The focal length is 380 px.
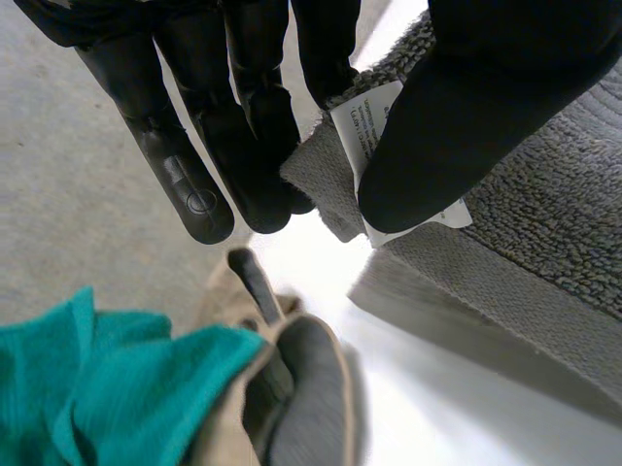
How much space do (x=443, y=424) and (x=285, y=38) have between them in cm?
68.0

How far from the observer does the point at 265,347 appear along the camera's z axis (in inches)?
8.50

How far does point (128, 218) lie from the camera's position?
62.9cm

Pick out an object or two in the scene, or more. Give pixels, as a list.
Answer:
- teal cloth (108, 389)
- white care label (374, 136)

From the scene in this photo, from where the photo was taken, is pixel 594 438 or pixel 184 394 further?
pixel 184 394

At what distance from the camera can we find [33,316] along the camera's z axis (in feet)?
1.958

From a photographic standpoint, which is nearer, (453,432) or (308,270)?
(453,432)

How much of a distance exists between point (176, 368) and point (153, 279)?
46.5cm

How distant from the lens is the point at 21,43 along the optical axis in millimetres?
549

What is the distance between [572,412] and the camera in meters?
0.148

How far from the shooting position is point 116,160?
0.611 metres

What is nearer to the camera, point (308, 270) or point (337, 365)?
point (337, 365)

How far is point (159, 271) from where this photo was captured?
0.656m

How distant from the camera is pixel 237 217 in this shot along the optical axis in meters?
0.694

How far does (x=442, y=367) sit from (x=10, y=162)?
0.654 m

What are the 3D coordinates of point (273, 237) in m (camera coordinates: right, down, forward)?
(-0.058, 0.002, 0.579)

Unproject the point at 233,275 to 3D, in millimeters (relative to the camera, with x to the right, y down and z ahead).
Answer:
(-66, 33, 321)

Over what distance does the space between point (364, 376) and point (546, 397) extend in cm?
11.3
